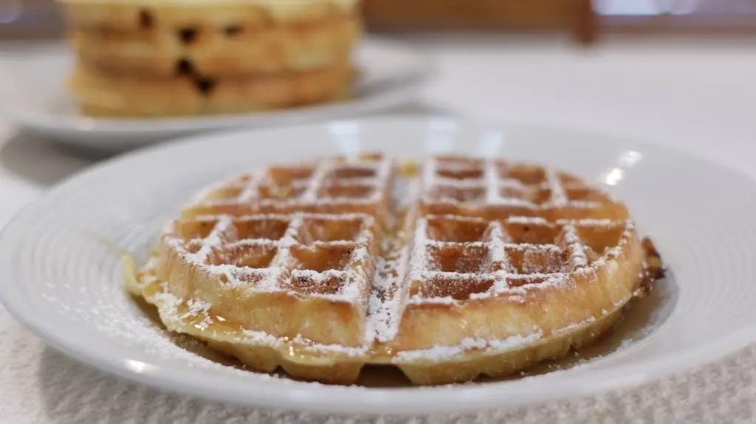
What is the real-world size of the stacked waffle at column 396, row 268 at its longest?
17.5 centimetres
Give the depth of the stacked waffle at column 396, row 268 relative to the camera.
40.2 centimetres
